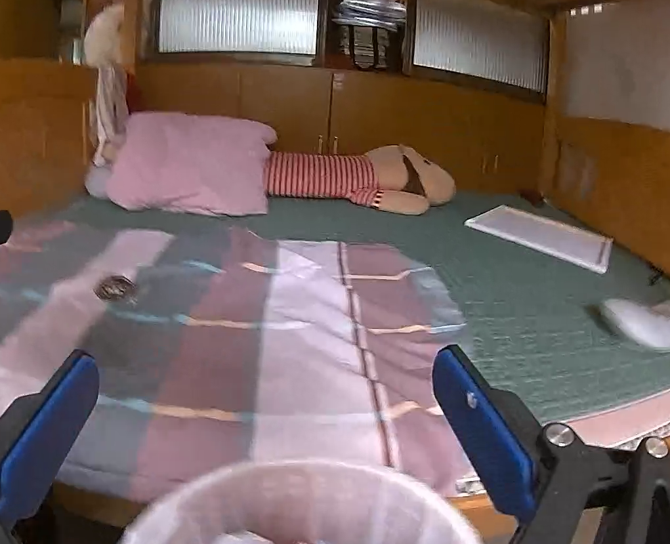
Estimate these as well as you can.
> How far into the scene is the striped quilt at (248, 336), counting from the camera in cm? Just the number.
59.8
> Pixel (147, 186) — depth in cm? Just the number.
107.5
> I want to know how far the bed at (523, 310) is from the camera. (Unit: cm) Just the number.
77.3
> which one closer to camera, pixel (377, 518) or the pillow at (195, 169)?
pixel (377, 518)
